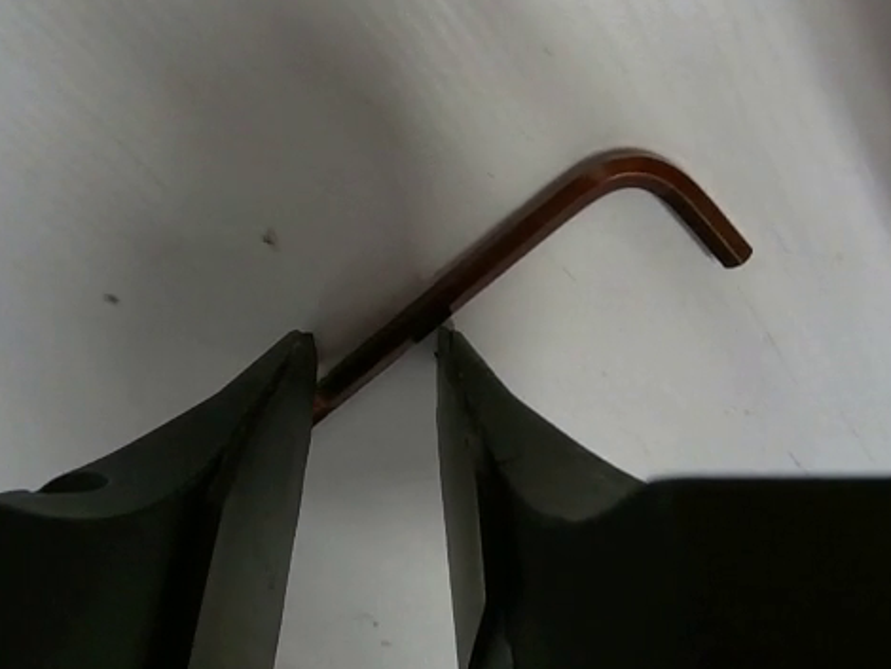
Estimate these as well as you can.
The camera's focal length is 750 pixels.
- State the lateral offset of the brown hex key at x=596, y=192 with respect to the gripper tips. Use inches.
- Best guess: 1.6 inches right.
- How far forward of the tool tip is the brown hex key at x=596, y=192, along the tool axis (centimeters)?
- 1.3 centimeters or so.
